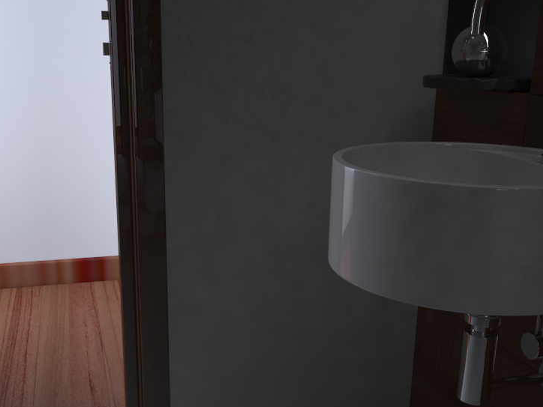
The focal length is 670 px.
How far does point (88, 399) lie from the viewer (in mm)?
1956

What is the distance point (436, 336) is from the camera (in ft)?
5.02

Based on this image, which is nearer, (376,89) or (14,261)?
(376,89)

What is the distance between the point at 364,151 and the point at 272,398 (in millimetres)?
699

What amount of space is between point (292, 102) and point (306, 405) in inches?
28.3

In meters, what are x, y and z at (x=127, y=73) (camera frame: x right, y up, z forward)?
(-0.29, 0.26, 1.36)

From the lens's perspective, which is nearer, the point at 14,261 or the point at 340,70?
the point at 340,70

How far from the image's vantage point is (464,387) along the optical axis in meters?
1.10

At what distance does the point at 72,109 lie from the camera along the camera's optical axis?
2786 millimetres

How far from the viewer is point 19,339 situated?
235 cm

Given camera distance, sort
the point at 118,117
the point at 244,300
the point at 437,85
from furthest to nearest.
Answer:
the point at 244,300 → the point at 118,117 → the point at 437,85

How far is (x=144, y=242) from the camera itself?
1.37 meters

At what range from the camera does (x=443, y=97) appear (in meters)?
1.47

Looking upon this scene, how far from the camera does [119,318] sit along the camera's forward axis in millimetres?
2559

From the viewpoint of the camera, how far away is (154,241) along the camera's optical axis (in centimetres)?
138

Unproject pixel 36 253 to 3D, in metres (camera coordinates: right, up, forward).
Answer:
(-1.03, -0.22, 2.87)

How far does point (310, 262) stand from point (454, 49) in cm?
54

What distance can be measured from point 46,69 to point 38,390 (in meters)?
1.36

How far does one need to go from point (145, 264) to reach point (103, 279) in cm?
166

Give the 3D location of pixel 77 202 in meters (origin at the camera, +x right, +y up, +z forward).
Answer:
(-0.85, 0.00, 2.88)

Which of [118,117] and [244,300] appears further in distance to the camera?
[244,300]

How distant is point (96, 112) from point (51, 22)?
39cm

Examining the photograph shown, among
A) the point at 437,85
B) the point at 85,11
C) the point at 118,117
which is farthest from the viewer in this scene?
the point at 85,11
